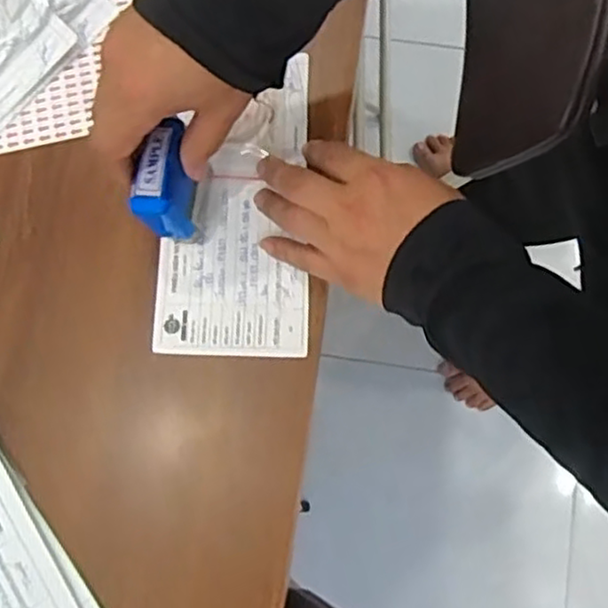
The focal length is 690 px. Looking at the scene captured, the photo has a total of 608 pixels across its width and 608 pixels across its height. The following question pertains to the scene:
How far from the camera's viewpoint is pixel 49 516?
0.438 metres

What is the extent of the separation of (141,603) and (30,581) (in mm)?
67

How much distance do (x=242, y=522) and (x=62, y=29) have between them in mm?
351

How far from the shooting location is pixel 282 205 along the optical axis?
41.9 centimetres

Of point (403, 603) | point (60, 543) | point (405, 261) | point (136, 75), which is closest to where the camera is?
point (136, 75)

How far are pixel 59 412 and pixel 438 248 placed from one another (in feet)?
0.833

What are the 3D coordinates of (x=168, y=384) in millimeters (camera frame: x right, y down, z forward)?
(-85, 50, 444)

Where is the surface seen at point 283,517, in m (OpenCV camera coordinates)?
(-0.012, 0.129, 0.435)

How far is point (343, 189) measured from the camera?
1.326ft

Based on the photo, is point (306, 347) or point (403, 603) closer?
point (306, 347)

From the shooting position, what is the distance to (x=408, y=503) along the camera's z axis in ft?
3.772

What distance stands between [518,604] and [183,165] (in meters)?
1.015

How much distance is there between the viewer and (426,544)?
3.762 feet

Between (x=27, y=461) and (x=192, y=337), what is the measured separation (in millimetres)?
124

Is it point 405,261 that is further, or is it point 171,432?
point 171,432

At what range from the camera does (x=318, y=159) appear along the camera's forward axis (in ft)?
1.403

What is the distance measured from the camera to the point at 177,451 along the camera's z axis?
441 mm

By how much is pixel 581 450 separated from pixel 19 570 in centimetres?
33.2

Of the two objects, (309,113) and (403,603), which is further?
(403,603)

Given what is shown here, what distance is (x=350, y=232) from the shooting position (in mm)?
398

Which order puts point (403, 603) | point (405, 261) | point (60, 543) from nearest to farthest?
point (405, 261)
point (60, 543)
point (403, 603)

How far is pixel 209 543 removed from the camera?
0.436 m

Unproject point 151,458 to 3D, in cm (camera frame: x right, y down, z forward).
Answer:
(-9.4, 9.4, 44.0)
